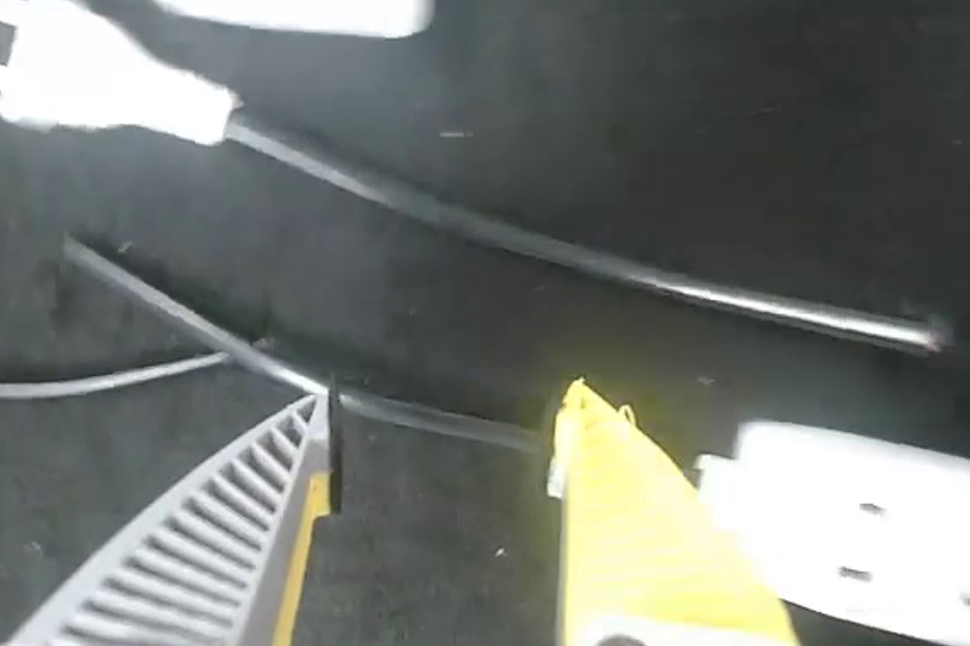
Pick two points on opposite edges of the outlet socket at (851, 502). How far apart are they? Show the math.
True size ≈ 3.1 cm
Opposite edges: (825, 613), (867, 438)
Size in the image = √((867 - 825)² + (613 - 438)²) = 180 px
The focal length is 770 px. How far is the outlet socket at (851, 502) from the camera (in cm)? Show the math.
Depth = focal length · true size / size in the image = 770 · 3.1 / 180 = 13.3 cm
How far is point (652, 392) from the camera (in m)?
0.148
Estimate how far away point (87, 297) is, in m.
0.154
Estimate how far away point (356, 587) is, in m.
0.156
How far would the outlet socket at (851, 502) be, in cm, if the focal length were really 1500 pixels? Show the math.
Depth = focal length · true size / size in the image = 1500 · 3.1 / 180 = 25.8 cm
